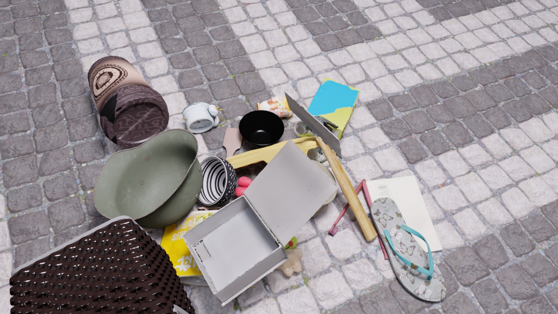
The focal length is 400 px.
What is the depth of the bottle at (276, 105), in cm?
116.3
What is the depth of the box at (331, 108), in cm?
114.3
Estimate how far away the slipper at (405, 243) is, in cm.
94.0
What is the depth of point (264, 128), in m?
1.09
